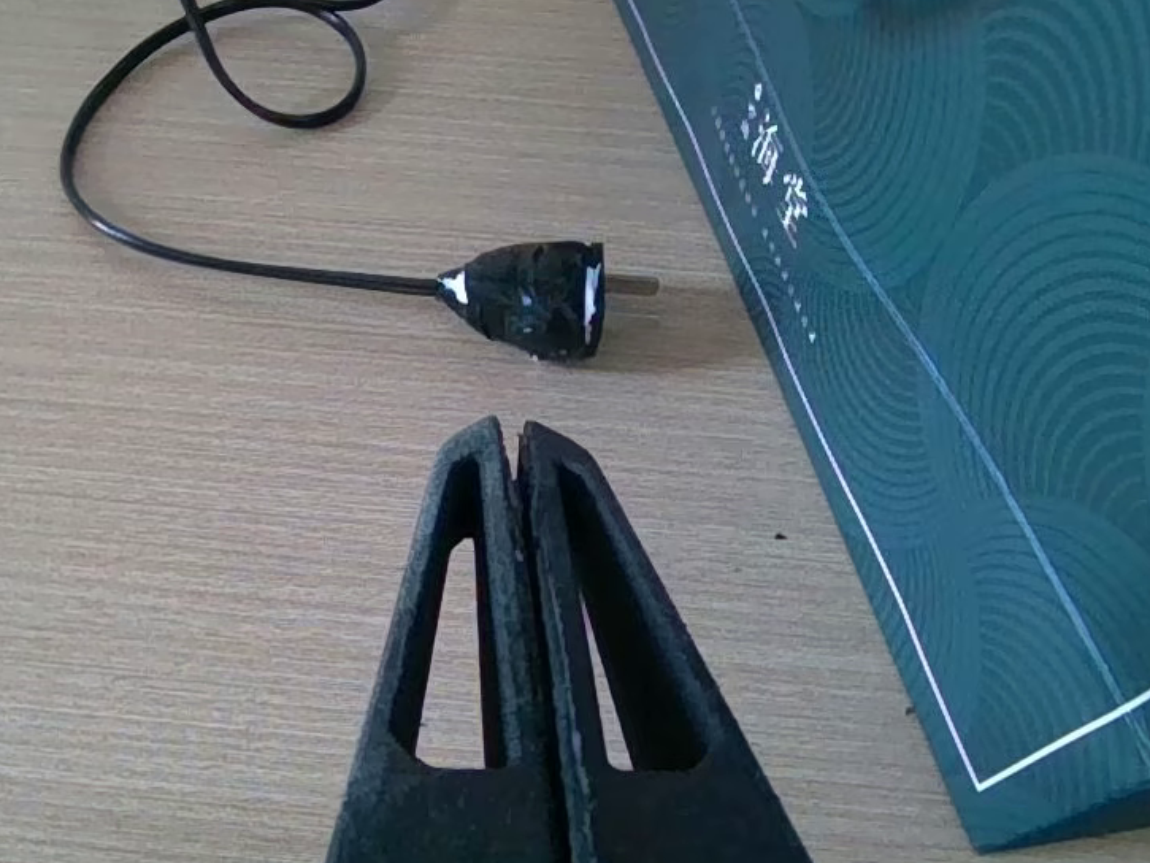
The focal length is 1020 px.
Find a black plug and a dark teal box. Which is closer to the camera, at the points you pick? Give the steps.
Black plug: at (524, 291), depth ≈ 25.8 cm
Dark teal box: at (1052, 127), depth ≈ 15.9 cm
Comparison: 15.9 < 25.8
Closer to the camera: dark teal box
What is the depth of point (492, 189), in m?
0.31
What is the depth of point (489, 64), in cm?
33.6
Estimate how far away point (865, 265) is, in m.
0.22
